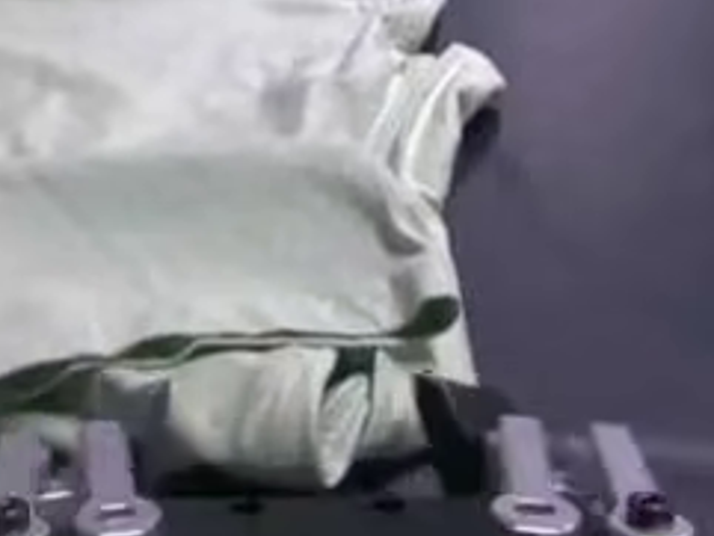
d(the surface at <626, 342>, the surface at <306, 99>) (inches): 5.8
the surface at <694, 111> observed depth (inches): 15.7
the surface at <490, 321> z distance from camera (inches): 11.9
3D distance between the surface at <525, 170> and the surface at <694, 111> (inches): 3.3
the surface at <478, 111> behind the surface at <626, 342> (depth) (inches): 4.0
